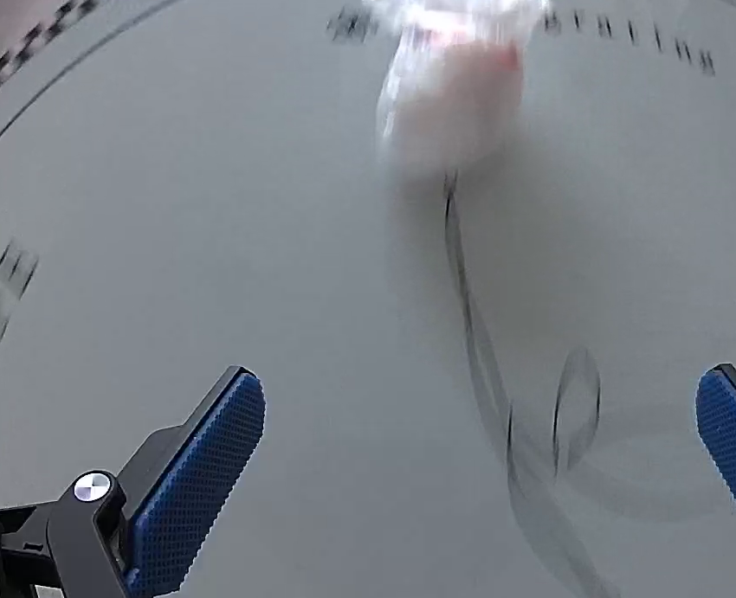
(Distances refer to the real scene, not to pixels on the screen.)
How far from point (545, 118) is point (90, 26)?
0.766 ft

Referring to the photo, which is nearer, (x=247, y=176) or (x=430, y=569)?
(x=430, y=569)

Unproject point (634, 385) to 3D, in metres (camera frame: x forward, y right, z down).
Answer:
(0.168, 0.091, 0.032)

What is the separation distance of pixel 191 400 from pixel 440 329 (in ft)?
0.29

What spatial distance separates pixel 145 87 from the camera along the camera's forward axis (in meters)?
0.21

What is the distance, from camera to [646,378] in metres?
0.17

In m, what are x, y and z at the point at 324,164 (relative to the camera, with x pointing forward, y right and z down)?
(0.197, -0.017, -0.050)

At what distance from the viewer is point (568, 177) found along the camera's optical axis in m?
0.19

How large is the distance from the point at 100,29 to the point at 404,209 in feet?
0.62

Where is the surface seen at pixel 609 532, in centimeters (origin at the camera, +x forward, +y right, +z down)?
(15.2, 7.5, 8.0)

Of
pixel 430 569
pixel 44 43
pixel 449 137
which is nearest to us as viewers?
pixel 430 569

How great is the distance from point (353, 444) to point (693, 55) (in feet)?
0.80

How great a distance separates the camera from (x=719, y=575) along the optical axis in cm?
14.3

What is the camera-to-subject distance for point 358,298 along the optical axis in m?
0.18

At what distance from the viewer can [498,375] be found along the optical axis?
0.17 metres

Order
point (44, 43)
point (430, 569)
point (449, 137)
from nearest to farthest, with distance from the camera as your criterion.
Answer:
point (430, 569) < point (449, 137) < point (44, 43)

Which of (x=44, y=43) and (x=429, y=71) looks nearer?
(x=429, y=71)

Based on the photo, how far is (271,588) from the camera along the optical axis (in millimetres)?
151

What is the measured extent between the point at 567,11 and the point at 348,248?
166mm

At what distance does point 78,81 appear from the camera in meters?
0.21

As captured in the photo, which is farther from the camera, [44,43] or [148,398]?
[44,43]

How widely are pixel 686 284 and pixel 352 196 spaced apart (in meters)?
0.13

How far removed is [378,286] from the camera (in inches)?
7.15
